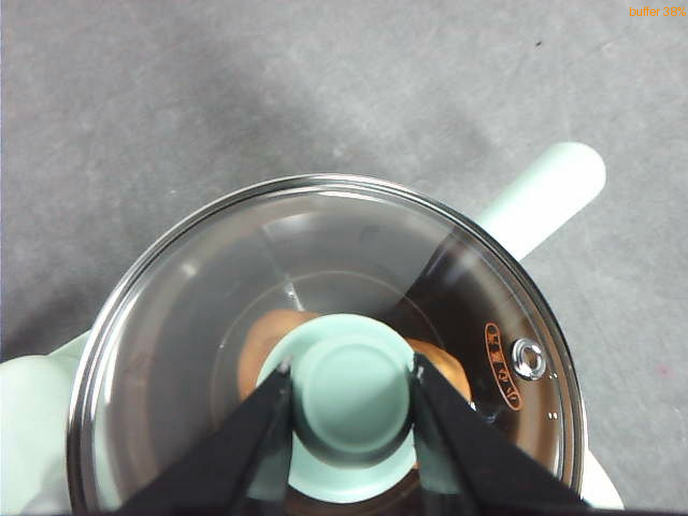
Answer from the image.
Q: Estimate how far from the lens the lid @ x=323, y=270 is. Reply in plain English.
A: The lid @ x=323, y=270 appears at a camera distance of 0.191 m.
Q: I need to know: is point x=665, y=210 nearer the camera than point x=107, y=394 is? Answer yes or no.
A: no
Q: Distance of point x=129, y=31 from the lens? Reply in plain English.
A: From where the picture was taken, point x=129, y=31 is about 0.364 m away.
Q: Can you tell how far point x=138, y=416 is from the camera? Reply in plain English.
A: Along the camera's viewing axis, point x=138, y=416 is 0.160 m out.
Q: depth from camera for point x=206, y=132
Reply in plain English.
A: Along the camera's viewing axis, point x=206, y=132 is 0.347 m out.
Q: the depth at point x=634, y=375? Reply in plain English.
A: From the viewpoint of this photo, point x=634, y=375 is 0.327 m away.
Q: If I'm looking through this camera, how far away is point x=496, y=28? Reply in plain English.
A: In camera coordinates, point x=496, y=28 has a depth of 0.390 m.
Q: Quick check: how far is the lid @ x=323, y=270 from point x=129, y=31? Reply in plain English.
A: Straight-line distance, the lid @ x=323, y=270 to point x=129, y=31: 0.289 m.
